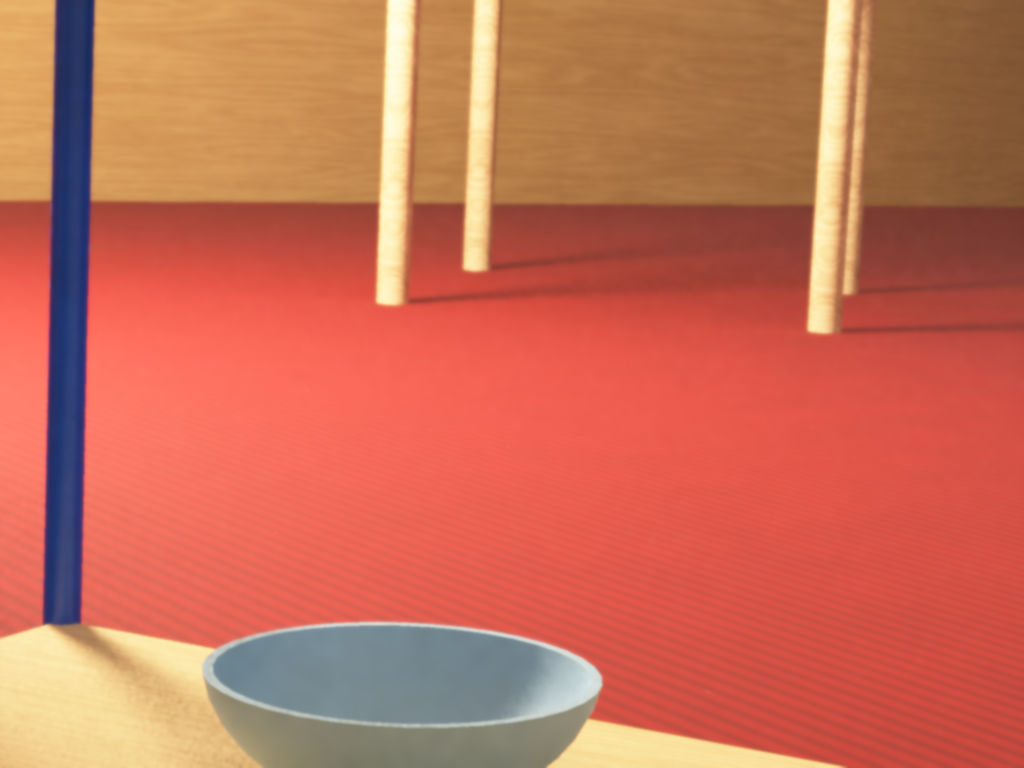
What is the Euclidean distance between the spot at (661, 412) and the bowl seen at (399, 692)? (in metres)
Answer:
0.81m
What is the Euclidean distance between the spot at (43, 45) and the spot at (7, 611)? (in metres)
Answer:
2.37m
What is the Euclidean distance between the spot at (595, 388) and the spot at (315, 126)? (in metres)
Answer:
1.89m
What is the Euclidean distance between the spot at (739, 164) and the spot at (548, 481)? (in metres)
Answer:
2.70m
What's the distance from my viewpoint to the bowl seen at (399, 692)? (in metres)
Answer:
0.69m
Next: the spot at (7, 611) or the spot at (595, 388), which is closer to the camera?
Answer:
the spot at (7, 611)
